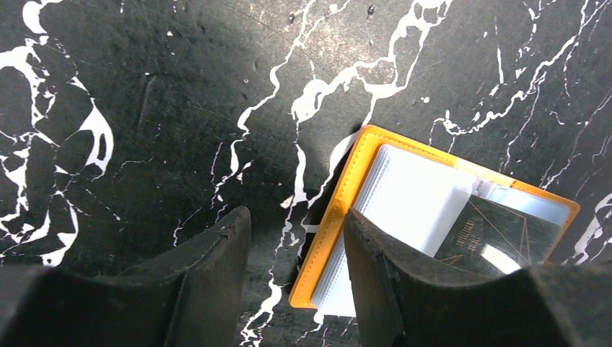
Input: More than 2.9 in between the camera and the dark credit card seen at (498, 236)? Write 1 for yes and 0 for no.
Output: 1
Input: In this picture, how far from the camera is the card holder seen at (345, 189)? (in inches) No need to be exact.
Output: It's about 6 in away.
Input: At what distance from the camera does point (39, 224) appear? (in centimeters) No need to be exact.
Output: About 13 cm from the camera.
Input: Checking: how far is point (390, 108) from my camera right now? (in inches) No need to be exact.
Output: Its depth is about 6 in.
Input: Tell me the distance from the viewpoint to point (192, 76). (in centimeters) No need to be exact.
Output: Somewhere near 12 cm.
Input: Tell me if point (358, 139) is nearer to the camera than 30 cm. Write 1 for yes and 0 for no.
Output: 1
